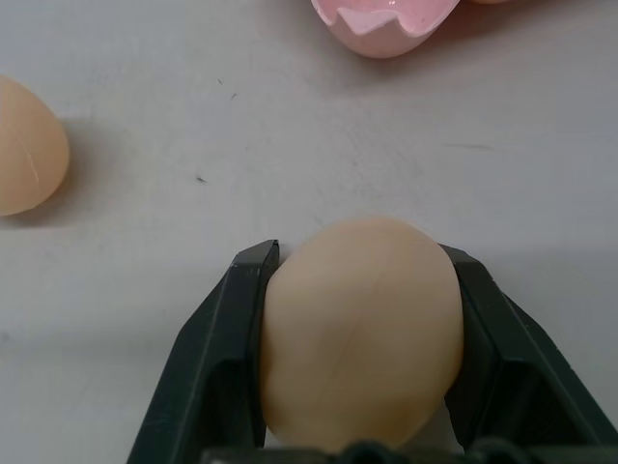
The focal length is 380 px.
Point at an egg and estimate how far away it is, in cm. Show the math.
Location: (361, 352)
Endpoints: (262, 334), (463, 334)
Span in pixels = 463 - 262 = 201 px
Physical span: about 3.6 cm
Distance = focal length * physical span / span in pixels = 380 * 3.6 / 201 = 6.8 cm
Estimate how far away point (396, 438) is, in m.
0.07
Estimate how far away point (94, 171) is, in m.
0.11
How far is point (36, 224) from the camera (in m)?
0.11
